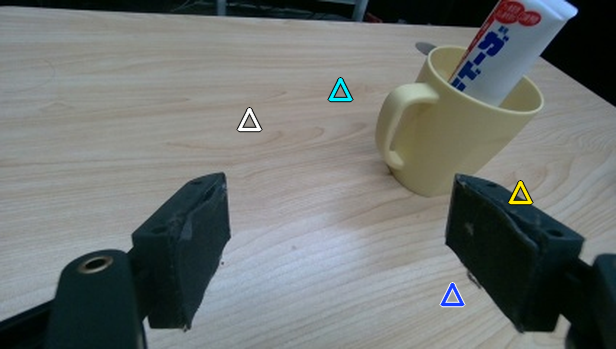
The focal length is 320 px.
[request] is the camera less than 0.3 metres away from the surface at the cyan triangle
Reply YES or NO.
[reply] NO
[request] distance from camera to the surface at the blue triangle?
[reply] 0.221 metres
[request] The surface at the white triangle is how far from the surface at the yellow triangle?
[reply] 0.274 metres
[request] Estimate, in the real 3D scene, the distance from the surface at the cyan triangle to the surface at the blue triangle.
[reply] 0.241 metres
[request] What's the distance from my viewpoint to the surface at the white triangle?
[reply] 0.296 metres
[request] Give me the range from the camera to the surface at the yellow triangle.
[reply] 0.308 metres
